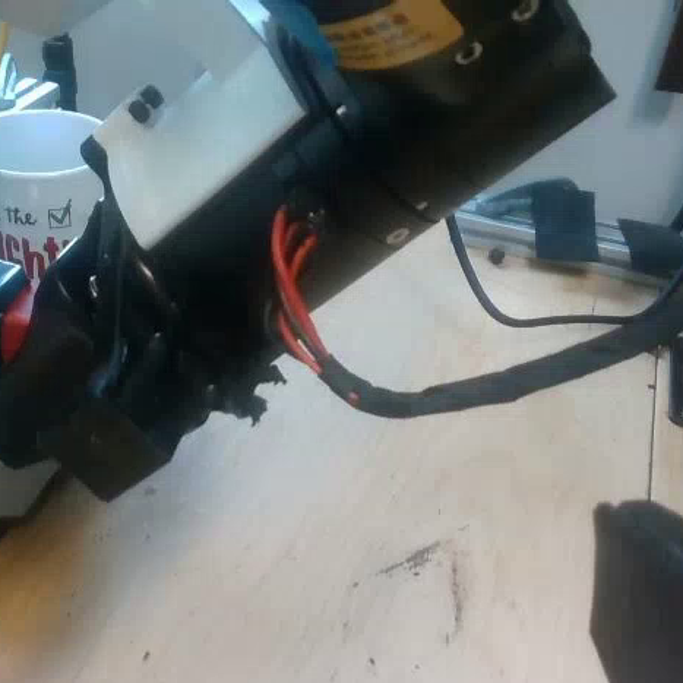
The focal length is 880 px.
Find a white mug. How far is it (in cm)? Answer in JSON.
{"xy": [31, 189], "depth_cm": 43.5}
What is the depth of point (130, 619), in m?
0.346
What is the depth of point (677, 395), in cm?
47.1
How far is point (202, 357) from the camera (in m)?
0.239
